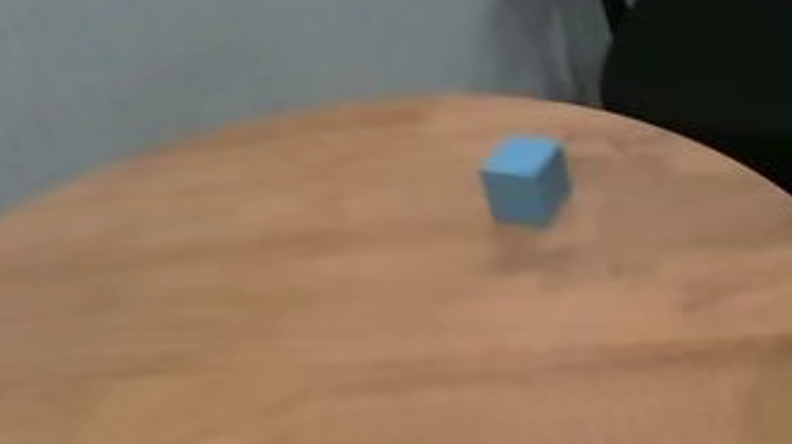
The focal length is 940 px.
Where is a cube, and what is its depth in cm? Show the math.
Pixel: (526, 177)
Endpoints: (524, 137), (524, 225)
Apparent size = 225 - 137 = 88 px
True size ~ 4.2 cm
Distance = focal length * true size / apparent size = 940 * 4.2 / 88 = 44.9 cm
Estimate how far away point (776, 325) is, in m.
0.36
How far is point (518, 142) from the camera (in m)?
0.45
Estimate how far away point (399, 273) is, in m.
0.44
